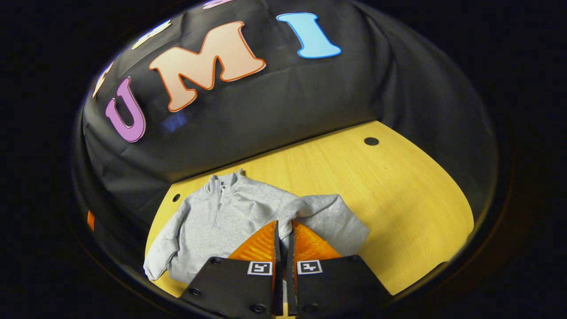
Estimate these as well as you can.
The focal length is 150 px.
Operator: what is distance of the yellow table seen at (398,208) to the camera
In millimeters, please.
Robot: 239 millimeters.
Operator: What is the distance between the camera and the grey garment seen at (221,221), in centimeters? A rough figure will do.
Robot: 35 centimeters.
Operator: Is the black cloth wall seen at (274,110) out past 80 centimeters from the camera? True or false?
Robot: False.
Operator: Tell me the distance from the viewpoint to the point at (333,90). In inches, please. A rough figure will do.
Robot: 18 inches.
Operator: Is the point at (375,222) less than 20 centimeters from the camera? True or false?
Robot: False.
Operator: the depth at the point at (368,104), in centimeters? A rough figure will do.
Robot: 49 centimeters.
